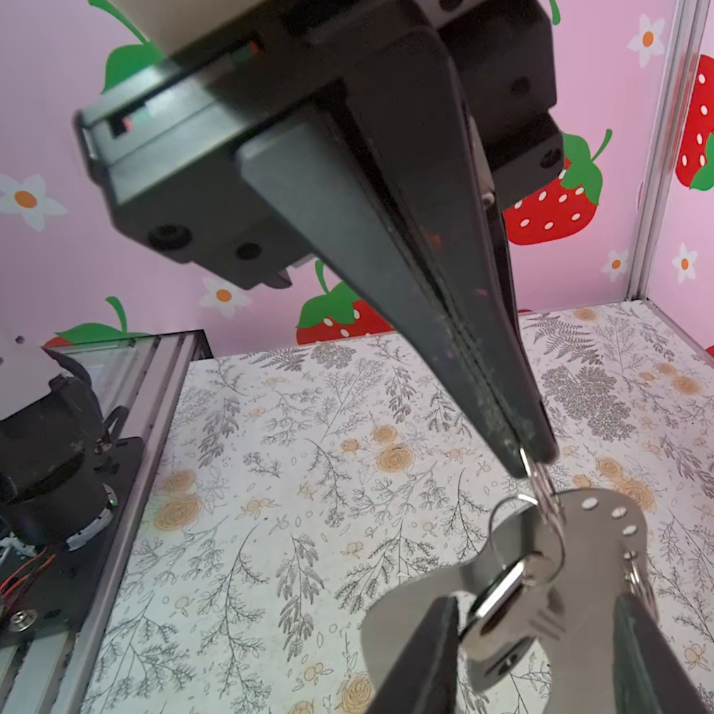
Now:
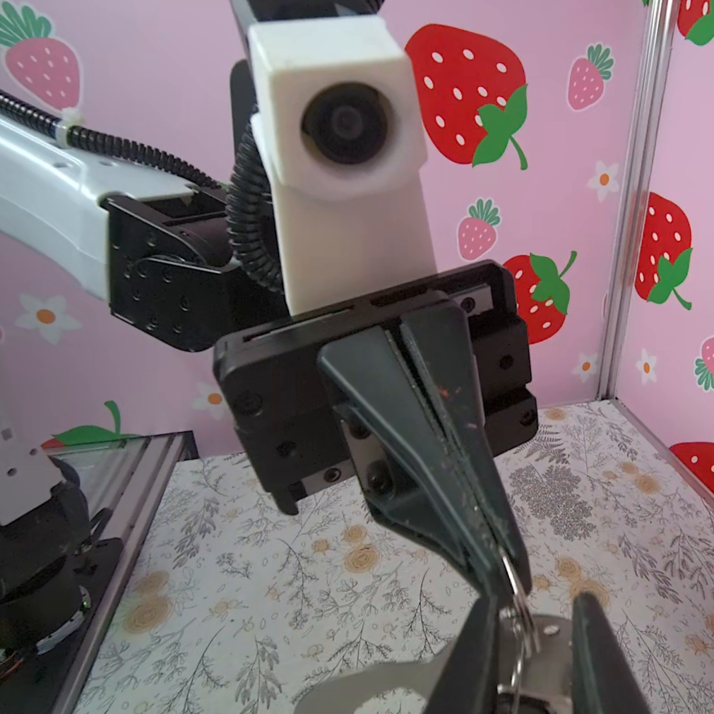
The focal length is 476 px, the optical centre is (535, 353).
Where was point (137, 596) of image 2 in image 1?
[165, 494]
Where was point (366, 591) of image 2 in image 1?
[401, 490]
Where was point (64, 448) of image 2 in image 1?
[71, 346]
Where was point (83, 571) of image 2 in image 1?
[105, 470]
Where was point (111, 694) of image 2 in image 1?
[150, 589]
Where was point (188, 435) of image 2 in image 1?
[199, 334]
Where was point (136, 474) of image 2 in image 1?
[150, 373]
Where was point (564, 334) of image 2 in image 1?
[594, 227]
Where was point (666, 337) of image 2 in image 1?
[710, 229]
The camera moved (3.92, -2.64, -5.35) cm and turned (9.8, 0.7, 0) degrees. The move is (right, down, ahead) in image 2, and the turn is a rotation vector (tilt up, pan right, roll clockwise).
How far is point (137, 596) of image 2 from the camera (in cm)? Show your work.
In image 1: (165, 494)
Lens distortion: small, but non-square pixels can throw off triangulation
Depth by eye ~ 48.8 cm
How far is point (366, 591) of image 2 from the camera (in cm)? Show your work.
In image 1: (401, 490)
Lens distortion: small, but non-square pixels can throw off triangulation
Depth by eye ~ 51.7 cm
